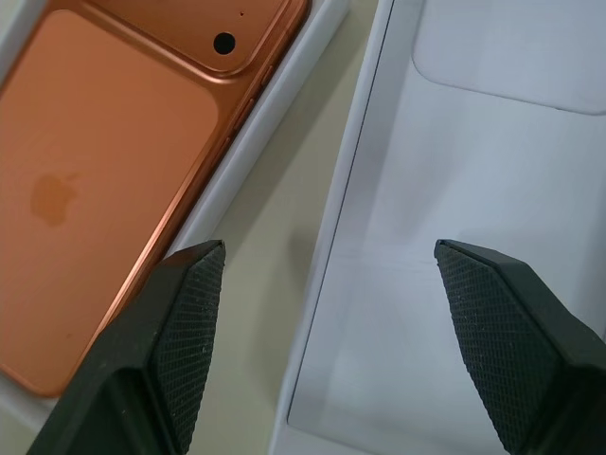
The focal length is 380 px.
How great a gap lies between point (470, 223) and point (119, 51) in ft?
0.42

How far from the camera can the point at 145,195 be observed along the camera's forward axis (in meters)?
0.12

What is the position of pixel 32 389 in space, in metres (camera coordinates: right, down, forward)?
(-0.082, 0.050, 0.113)

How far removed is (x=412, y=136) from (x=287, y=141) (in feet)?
0.14

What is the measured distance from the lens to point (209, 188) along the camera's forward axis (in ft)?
0.39

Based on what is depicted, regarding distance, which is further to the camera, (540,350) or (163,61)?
(163,61)

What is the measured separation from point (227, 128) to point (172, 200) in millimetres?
28

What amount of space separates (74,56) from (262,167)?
72 mm

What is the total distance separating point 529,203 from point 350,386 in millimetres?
85

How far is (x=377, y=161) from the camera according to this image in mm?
129

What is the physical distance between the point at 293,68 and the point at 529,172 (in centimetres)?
8.5

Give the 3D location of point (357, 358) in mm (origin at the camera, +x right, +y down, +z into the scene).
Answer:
(20, 44, 126)

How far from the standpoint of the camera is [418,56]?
130mm

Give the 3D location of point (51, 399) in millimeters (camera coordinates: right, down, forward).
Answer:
(-75, 52, 112)

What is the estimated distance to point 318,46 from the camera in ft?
0.42

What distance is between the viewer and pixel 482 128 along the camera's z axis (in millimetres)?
126

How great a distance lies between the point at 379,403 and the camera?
12.4 centimetres

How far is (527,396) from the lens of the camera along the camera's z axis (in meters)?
0.06

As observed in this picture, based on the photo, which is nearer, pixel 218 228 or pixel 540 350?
pixel 540 350

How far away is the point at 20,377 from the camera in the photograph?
11.4 centimetres
